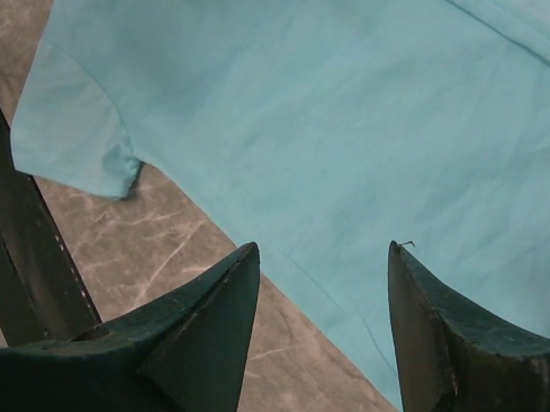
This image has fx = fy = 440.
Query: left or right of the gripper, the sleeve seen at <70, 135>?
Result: Left.
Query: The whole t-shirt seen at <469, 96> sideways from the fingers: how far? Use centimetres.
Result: Right by 9.0 centimetres.
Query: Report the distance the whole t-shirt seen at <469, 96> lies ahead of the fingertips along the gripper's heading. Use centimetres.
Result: Roughly 15.4 centimetres.
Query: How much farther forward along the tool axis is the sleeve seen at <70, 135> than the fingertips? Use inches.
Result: Roughly 9.0 inches.
